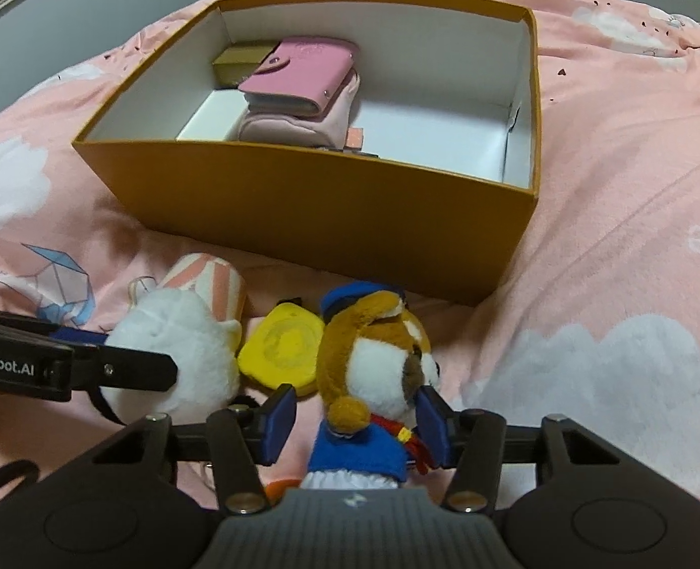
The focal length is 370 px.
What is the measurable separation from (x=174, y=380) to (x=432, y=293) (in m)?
0.157

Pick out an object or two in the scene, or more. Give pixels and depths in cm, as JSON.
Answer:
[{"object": "bear plush", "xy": [374, 367], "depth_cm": 15.1}, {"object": "pink bedspread", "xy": [616, 292], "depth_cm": 13.3}, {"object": "yellow disc", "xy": [283, 349], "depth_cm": 20.9}, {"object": "orange box", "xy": [312, 206], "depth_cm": 19.2}, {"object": "pink wallet", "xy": [303, 77], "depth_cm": 27.6}]

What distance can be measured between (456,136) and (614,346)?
0.763ft

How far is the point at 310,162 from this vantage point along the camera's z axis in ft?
0.529

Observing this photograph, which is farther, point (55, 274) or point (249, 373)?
point (55, 274)

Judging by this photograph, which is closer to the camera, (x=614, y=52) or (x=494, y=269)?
(x=494, y=269)

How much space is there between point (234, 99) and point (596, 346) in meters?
0.351

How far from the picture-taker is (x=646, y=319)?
4.56 inches

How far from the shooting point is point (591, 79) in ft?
1.055

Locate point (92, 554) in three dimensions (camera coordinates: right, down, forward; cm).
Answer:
(-3.7, 3.8, 3.4)

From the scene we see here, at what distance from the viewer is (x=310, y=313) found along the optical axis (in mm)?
220

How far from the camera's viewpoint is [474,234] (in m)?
0.169

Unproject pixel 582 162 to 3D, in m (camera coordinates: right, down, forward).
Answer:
(0.143, -0.078, 0.193)

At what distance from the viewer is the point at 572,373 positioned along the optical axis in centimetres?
13.3

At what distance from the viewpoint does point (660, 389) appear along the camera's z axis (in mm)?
100

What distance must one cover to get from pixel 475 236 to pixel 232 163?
0.124 meters

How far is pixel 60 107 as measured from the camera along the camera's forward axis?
12.19 inches

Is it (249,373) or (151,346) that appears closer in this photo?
(151,346)
